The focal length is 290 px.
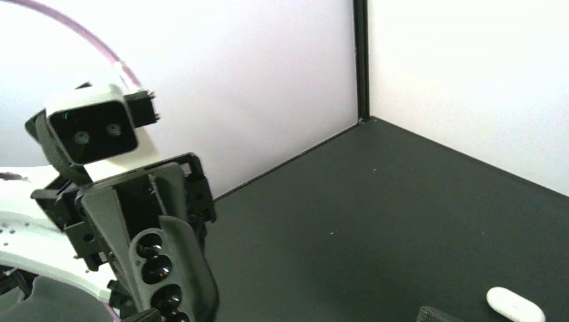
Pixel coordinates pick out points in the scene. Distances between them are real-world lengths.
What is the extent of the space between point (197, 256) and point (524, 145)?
731 mm

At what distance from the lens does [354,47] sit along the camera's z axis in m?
0.872

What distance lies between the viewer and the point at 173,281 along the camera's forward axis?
0.142 metres

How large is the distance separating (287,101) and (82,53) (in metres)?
0.492

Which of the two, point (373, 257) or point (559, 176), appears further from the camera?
point (559, 176)

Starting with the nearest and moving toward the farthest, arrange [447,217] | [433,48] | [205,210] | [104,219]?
1. [104,219]
2. [205,210]
3. [447,217]
4. [433,48]

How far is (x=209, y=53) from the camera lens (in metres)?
0.666

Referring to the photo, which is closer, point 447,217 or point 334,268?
point 334,268

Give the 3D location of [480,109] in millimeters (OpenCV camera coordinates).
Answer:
(455, -119, 656)

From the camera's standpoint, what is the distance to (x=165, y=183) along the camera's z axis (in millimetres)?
198

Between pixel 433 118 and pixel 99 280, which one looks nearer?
pixel 99 280

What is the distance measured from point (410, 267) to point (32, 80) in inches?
30.18

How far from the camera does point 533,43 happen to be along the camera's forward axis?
1.708 ft

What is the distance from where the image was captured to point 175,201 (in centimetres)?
19.0

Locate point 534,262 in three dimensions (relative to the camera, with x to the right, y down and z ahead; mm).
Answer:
(419, 166, 476)

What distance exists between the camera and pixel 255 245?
0.619 metres

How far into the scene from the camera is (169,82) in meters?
0.650

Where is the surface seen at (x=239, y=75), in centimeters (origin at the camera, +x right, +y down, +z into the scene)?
(-10.5, -21.7, 72.6)

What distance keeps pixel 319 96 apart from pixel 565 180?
23.55 inches

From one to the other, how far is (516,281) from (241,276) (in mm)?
466

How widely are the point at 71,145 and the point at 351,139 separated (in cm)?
77.9

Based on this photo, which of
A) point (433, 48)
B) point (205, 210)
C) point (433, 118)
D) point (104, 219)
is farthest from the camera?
point (433, 118)

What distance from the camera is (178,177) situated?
0.204 m
